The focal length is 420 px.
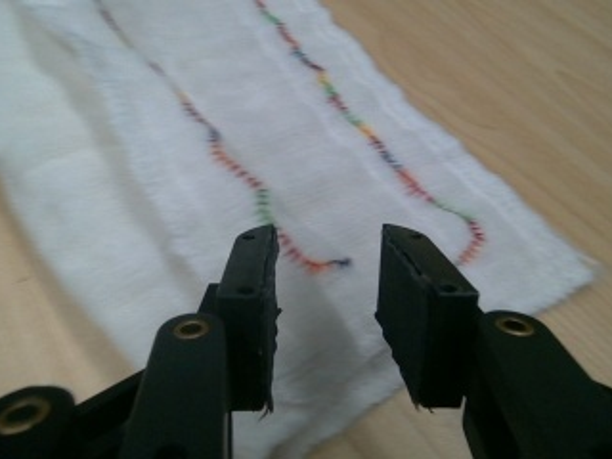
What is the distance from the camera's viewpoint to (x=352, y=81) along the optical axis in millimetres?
201

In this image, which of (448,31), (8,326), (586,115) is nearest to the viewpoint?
(8,326)

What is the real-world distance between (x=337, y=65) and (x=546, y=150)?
0.343ft

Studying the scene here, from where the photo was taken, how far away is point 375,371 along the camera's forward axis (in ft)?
0.450

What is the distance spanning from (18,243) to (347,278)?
0.119 meters

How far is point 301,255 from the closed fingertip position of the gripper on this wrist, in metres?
0.042

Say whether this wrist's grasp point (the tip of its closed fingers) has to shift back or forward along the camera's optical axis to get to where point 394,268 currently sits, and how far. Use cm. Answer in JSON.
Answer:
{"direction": "back", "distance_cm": 2.3}

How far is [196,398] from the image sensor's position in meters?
0.054

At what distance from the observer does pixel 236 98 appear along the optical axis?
188mm

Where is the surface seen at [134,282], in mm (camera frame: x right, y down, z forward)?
(-60, 18, 143)

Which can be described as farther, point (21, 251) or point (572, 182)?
point (572, 182)

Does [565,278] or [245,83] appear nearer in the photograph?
[565,278]

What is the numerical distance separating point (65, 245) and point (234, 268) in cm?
9.8

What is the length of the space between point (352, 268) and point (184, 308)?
61 mm

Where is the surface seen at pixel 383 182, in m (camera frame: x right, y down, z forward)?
(0.032, -0.019, 0.173)

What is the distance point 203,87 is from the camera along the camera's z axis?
7.48 inches

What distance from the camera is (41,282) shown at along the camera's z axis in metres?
0.140

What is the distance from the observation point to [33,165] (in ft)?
0.531

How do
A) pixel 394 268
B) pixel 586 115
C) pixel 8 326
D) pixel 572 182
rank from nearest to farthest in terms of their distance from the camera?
1. pixel 394 268
2. pixel 8 326
3. pixel 572 182
4. pixel 586 115

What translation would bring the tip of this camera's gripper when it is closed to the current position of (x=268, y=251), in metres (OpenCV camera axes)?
(-0.014, -0.002, -0.022)

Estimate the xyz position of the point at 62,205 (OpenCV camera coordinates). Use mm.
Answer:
(-93, -9, 155)

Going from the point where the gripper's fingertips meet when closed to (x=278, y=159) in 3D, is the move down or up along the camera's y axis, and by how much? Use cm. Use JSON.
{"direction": "up", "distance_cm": 3.6}

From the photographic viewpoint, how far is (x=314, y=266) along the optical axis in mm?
153

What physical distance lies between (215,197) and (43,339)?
7.6 centimetres

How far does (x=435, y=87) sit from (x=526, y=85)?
0.160ft

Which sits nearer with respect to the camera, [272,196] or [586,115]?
[272,196]

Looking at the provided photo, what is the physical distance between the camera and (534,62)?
0.723ft
